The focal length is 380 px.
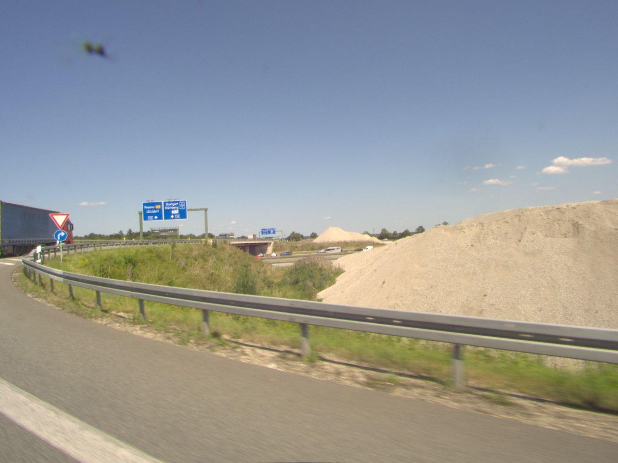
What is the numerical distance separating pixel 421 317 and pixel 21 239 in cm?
3136

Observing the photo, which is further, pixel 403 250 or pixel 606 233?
pixel 403 250

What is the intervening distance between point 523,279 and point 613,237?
6.51m

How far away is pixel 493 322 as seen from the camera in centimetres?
2292

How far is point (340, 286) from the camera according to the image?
44.3 meters

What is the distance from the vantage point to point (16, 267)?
751 inches

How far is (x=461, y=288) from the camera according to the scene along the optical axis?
87.0 ft

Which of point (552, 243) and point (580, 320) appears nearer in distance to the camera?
point (580, 320)

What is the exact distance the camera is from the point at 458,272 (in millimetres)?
28029

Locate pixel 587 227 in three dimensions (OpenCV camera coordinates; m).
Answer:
(19.14, -0.25, 26.56)

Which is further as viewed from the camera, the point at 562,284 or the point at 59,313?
the point at 562,284

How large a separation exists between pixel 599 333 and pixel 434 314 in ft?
28.8

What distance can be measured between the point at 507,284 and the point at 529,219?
7.21 meters

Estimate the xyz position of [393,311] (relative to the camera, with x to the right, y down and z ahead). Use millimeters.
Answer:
(6329, 5727, 28358)

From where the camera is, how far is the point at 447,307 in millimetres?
25686

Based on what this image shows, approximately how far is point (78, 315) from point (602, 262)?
27.8 metres

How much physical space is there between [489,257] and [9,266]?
29.9 m

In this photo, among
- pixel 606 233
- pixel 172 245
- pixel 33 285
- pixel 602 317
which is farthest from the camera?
pixel 172 245

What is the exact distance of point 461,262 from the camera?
94.5 feet

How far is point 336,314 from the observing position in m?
33.4

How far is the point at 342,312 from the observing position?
3290 cm

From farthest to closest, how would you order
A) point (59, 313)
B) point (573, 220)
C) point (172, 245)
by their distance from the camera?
point (172, 245) → point (573, 220) → point (59, 313)

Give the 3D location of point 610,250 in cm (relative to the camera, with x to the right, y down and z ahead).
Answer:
(1898, 115, 2436)
